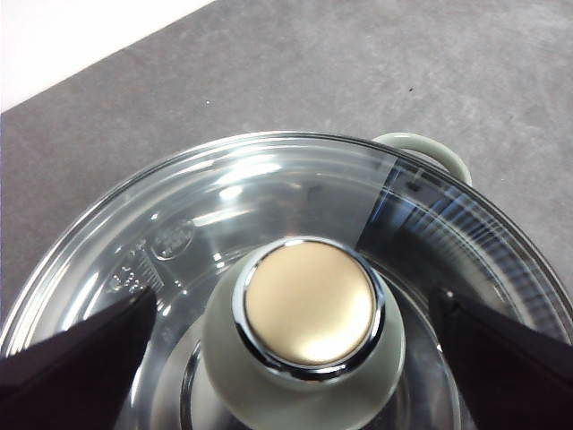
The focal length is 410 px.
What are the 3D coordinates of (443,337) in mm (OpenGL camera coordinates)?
(45, -36, -122)

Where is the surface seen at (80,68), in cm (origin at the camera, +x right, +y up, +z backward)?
(-23.8, 16.5, -45.7)

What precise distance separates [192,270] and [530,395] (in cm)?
17.4

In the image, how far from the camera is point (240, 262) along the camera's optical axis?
0.487 ft

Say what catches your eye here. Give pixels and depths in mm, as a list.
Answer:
- green knob [304, 334]: 121 mm

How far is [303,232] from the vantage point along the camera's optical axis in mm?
241

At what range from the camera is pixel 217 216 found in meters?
0.227

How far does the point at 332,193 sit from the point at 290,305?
0.124m

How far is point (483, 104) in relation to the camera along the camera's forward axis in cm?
44.9

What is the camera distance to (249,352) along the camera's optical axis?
0.397ft

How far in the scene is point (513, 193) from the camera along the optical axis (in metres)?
0.386

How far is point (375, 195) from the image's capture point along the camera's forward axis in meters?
0.235

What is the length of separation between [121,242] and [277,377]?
0.118 m

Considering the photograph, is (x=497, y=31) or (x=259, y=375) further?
(x=497, y=31)

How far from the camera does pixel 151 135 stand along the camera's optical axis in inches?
16.05

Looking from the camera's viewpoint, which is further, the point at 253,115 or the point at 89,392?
the point at 253,115

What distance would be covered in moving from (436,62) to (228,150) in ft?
1.170

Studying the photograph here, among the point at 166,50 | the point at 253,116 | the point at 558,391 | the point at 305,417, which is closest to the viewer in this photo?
the point at 558,391
